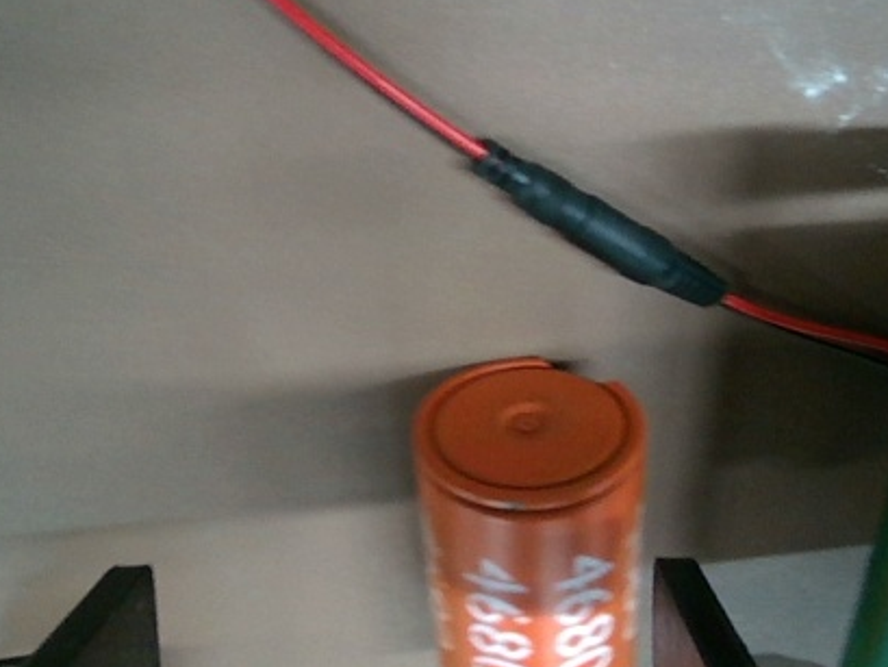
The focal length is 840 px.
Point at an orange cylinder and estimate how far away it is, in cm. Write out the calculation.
Position in the image: (530, 448)
Endpoints: (428, 565), (637, 565)
Apparent span = 637 - 428 = 209 px
Physical span ~ 4.2 cm
Distance from the camera = focal length * physical span / apparent span = 840 * 4.2 / 209 = 16.9 cm
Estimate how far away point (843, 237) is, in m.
0.181
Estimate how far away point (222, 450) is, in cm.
18.5
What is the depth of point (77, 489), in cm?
18.5
